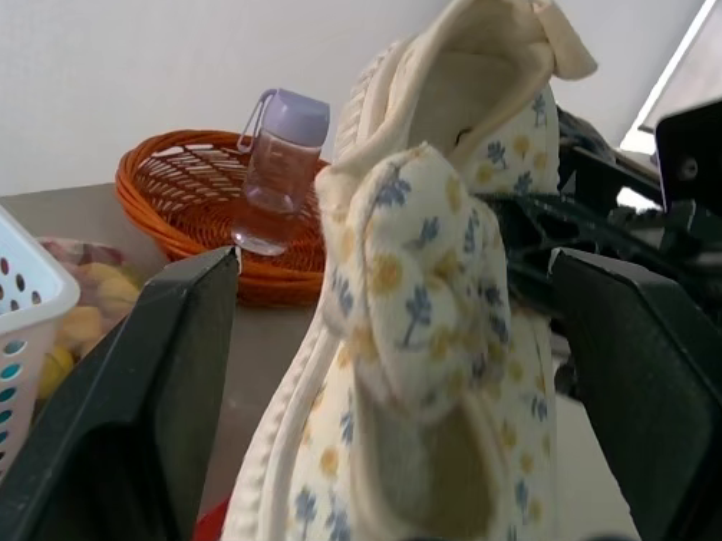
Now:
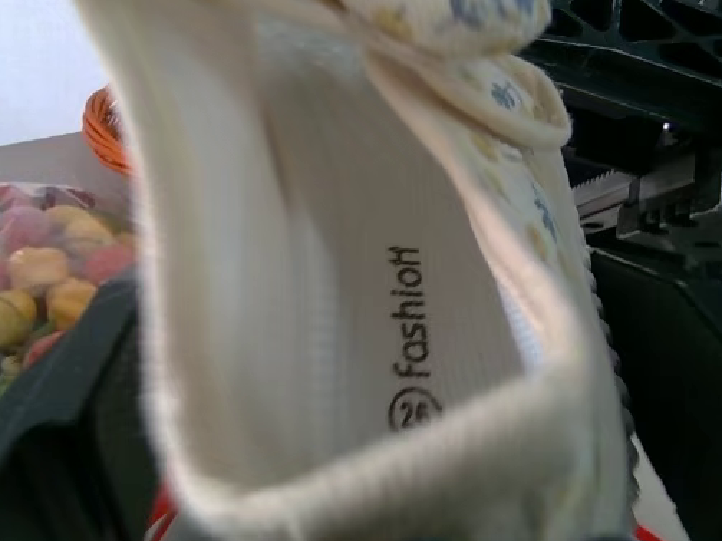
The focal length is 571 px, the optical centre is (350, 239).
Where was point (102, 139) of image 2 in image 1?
[132, 199]
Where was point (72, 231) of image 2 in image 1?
[106, 289]
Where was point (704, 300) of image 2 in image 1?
on the gripper
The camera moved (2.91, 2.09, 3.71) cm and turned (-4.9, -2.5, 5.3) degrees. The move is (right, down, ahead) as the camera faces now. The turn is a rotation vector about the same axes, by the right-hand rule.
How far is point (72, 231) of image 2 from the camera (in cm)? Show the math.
In image 1: (106, 289)
Lens distortion: small
Without the rotation = (106, 289) rotated by (4.9, 2.5, -5.3) degrees = (139, 260)
Disparity in x = 139 - 72 = 67 px
Pixels from centre = 139 - 350 = -211 px
Depth = (focal length * move right - pixels from centre * move ahead) / disparity = (571 * 2.91 - (-211) * 3.71) / 67 = (1661.61 - (-782.81)) / 67 = 2444.42 / 67 = 36.5 cm
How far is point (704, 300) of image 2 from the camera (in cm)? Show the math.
In image 1: it moves with the camera, so can't triangulate
Depth ~ 7.1 cm
